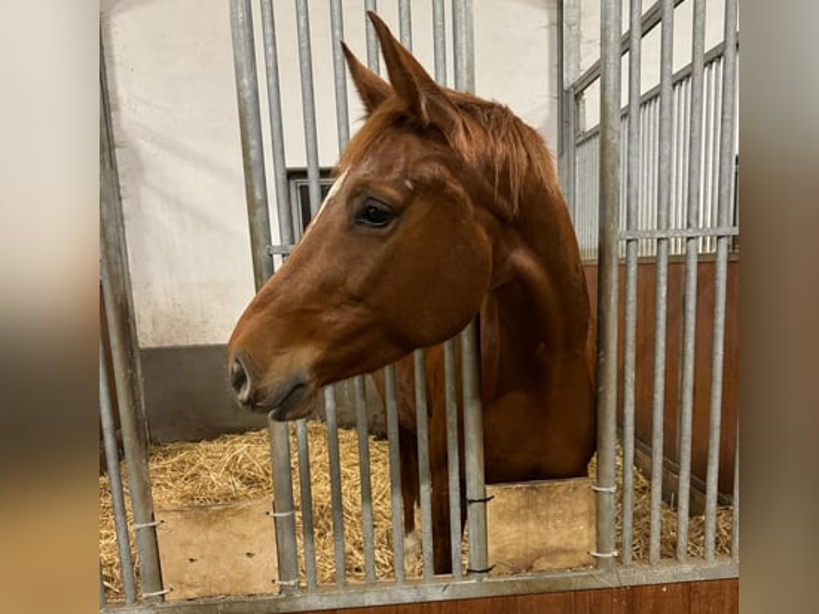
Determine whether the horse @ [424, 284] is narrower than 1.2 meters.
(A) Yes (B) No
A

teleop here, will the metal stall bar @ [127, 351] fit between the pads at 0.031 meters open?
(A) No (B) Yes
A

